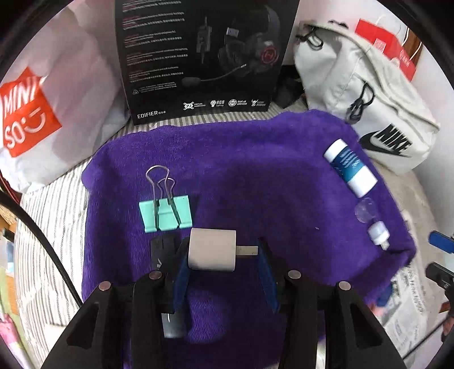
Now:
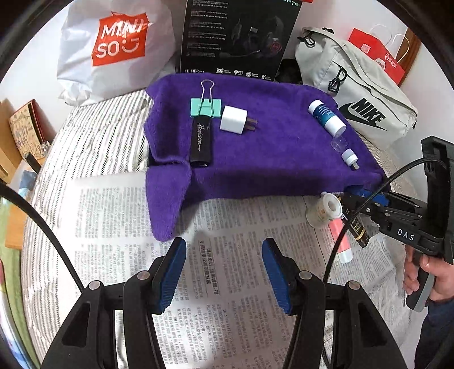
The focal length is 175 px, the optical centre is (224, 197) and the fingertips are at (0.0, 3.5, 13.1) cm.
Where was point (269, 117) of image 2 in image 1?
[270, 196]
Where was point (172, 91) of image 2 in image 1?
[111, 184]
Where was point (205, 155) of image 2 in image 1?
[176, 327]
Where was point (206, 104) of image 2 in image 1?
[165, 210]
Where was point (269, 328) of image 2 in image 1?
out of view
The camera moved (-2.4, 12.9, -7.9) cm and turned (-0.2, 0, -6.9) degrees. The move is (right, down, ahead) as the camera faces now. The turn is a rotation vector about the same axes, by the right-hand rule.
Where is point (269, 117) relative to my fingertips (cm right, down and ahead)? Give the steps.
Same point in image 1: (270, 196)
Lens distortion: too large to triangulate
Depth: about 24.7 cm
Right of the camera: about 7.1 cm
Down from the camera: about -12.6 cm
From the fingertips = (right, down, depth) - fingertips = (7.1, -12.6, 24.7) - (0.0, 3.5, 13.1) = (7.1, -16.1, 11.6) cm
Between the fingers? no
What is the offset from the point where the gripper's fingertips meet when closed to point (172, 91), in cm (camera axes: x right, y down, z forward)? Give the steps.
Same point in image 1: (111, 184)
Lens distortion: too large to triangulate
Depth: about 21.4 cm
Right of the camera: about -7.6 cm
Down from the camera: about -15.5 cm
From the fingertips = (right, down, depth) - fingertips = (-7.6, -15.5, 21.4) - (0.0, 3.5, 13.1) = (-7.6, -19.0, 8.3) cm
Between the fingers? no
